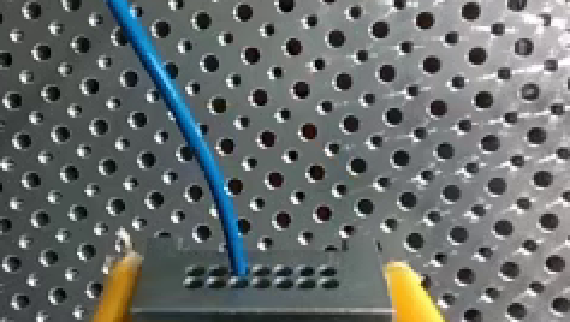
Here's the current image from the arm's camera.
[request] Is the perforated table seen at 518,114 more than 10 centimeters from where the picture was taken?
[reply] yep
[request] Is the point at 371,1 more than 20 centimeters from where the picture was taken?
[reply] yep
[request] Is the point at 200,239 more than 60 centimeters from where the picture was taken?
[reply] nope
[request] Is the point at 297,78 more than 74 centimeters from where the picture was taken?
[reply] nope
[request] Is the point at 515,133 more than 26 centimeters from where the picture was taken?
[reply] yep
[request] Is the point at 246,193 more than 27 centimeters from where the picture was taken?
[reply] yep
